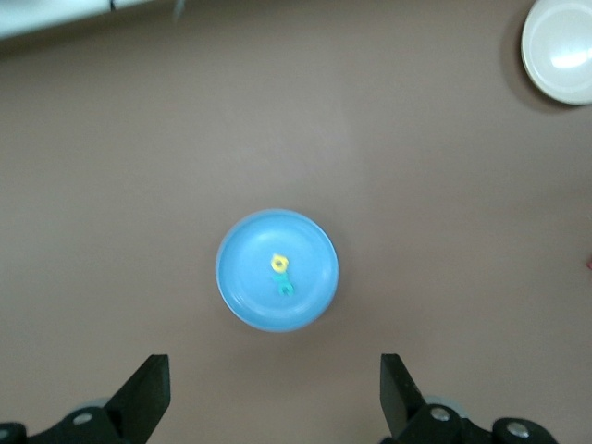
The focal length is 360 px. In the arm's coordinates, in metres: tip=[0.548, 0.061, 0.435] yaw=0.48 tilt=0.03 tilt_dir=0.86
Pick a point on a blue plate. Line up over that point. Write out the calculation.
Blue plate: at (276, 261)
Going straight down, the gripper lands at: (286, 242)
Gap right in the picture ≈ -0.019 m
Gap up in the picture ≈ -0.030 m
Picture right, in the arm's axes = (cos(yaw), sin(yaw)) = (cos(0.48), sin(0.48)) = (0.887, 0.462)
Picture up, in the arm's axes = (-sin(yaw), cos(yaw)) = (-0.462, 0.887)
Move = gap right * picture right + gap up * picture up = -0.019 * (0.887, 0.462) + (-0.030) * (-0.462, 0.887) = (-0.003, -0.035) m
Target = tip + move = (0.548, 0.061) + (-0.003, -0.035) = (0.545, 0.026) m
Distance to move = sqrt((-0.003)^2 + (-0.035)^2) = 0.035 m
Already lined up (within 0.02 m)? 0.035 >= 0.02, so no
